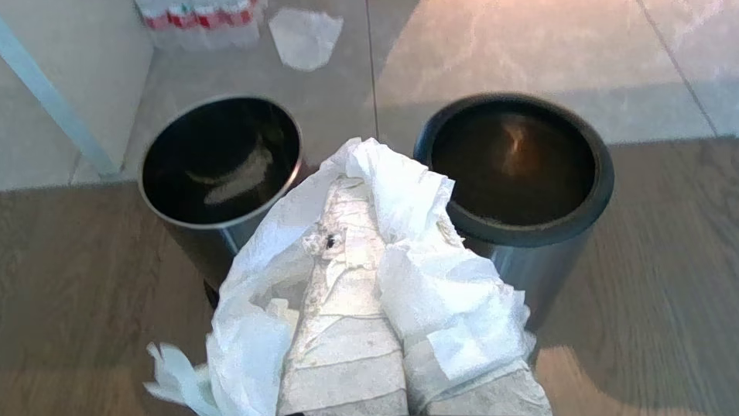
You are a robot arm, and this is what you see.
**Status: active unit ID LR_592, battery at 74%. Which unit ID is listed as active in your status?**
LR_592

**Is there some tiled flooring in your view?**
Yes, there are pale tiles toward the top of the view.

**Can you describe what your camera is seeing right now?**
Two open, dark-lined cylindrical bins stand on the floor, with my gripper wrapped in pale tape and holding crumpled white tissue-like material in front of them.

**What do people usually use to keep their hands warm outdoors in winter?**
Gloves or mittens

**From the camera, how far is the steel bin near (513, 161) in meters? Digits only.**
0.618

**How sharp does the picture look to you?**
It looks rather soft and slightly blurry.

